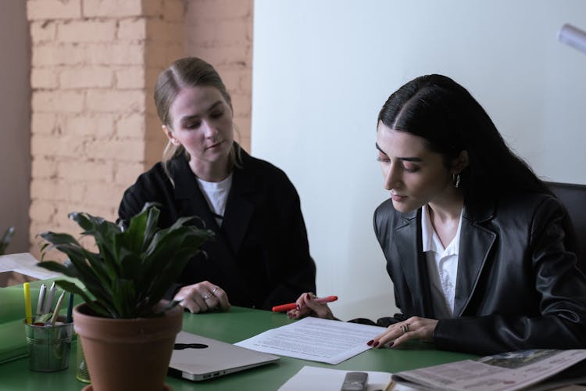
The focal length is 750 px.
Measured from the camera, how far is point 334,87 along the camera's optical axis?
7.81ft

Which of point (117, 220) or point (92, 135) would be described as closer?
point (117, 220)

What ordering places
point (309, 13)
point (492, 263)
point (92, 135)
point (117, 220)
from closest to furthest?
point (492, 263) → point (117, 220) → point (309, 13) → point (92, 135)

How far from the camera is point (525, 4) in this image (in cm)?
202

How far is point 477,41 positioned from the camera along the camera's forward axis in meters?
2.10

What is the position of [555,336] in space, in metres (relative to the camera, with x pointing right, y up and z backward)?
(0.49, -0.27, -1.42)

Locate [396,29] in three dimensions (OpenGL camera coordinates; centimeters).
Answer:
(31, 49, -224)

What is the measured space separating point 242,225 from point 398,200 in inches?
23.6

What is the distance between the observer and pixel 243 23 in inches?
118

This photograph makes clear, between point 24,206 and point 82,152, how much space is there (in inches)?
15.9

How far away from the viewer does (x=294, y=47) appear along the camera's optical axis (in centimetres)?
246

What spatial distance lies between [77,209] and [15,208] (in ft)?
1.00

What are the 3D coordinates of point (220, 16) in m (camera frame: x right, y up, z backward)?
(-0.29, 0.72, -3.04)

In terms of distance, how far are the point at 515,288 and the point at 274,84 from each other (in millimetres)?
1187

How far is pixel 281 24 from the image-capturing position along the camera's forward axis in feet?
8.16

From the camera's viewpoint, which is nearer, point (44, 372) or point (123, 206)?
point (44, 372)

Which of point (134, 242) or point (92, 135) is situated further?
point (92, 135)

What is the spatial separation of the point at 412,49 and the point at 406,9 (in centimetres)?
12

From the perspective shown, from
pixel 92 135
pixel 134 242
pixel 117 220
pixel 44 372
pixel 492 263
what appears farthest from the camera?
pixel 92 135

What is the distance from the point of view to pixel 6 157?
3.17m

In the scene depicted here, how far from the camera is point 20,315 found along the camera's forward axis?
139 centimetres

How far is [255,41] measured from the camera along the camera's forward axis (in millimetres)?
2559

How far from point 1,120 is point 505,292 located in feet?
7.52
